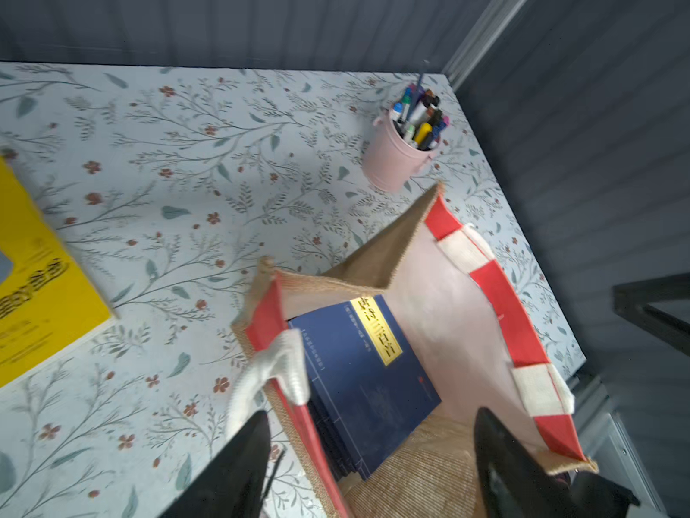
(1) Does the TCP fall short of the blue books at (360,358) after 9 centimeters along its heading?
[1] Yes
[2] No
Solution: 1
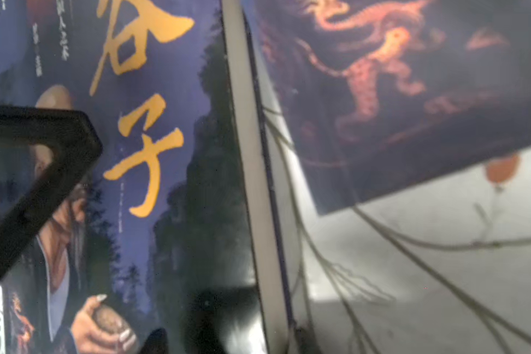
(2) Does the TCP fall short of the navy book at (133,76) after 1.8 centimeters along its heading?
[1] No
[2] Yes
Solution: 2
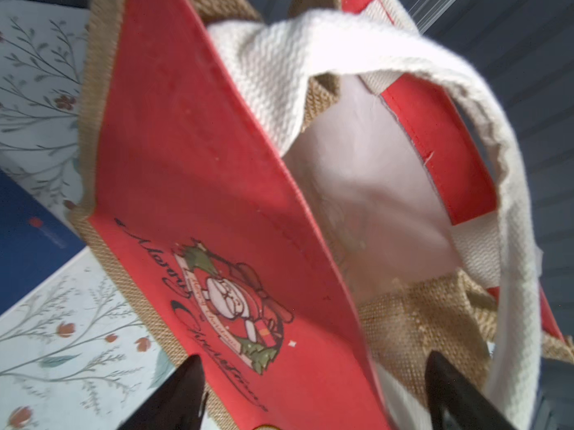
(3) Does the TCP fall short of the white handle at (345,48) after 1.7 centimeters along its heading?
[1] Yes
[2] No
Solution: 1
